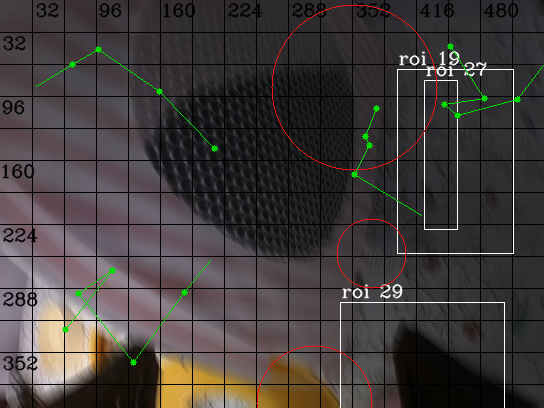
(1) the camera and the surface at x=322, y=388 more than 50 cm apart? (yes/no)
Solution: no
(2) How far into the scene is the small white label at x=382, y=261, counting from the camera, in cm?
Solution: 25.4 cm
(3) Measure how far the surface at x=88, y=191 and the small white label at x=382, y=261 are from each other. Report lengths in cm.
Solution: 24.6 cm
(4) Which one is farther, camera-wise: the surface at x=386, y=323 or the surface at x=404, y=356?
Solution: the surface at x=386, y=323
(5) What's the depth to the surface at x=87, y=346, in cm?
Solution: 36.1 cm
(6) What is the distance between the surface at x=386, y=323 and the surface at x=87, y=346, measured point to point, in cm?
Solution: 43.8 cm
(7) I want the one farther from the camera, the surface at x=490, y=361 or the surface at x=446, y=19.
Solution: the surface at x=446, y=19
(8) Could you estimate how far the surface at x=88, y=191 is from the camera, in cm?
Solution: 7.4 cm
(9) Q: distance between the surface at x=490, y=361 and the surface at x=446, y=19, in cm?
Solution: 45.6 cm
